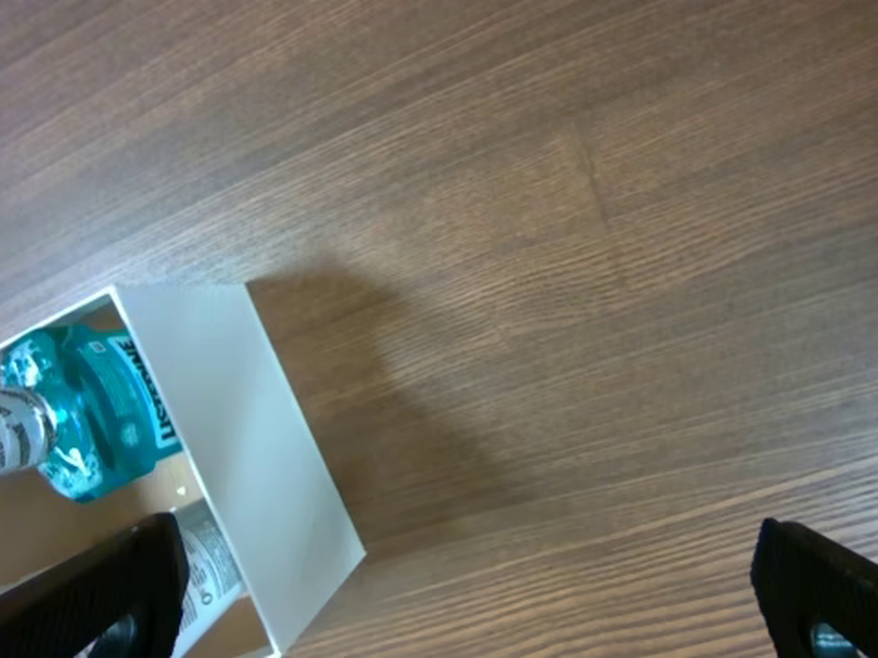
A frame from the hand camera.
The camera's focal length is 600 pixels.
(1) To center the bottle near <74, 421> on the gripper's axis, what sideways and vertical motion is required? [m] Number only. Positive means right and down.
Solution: [-0.165, 0.061]
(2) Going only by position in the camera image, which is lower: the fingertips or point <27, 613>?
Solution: point <27, 613>
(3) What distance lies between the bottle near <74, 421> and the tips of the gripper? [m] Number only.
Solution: 0.216
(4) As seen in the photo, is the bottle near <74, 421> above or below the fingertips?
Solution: above
